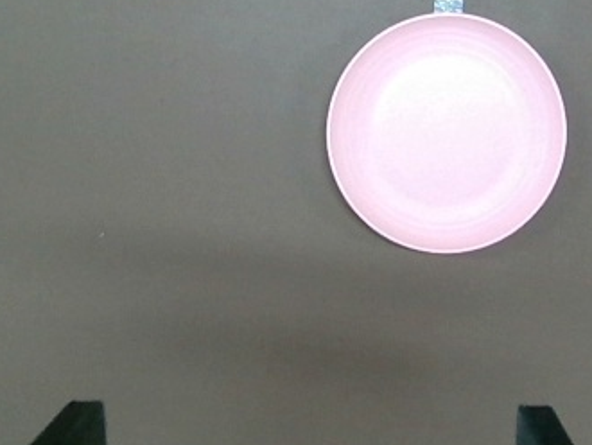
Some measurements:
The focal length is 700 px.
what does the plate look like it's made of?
it looks like it's made of plastic.
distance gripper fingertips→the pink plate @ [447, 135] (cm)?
44.3 cm
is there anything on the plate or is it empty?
the plate is empty.
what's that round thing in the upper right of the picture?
it's a pink plate.
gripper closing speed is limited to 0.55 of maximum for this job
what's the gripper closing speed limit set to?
0.55 of maximum
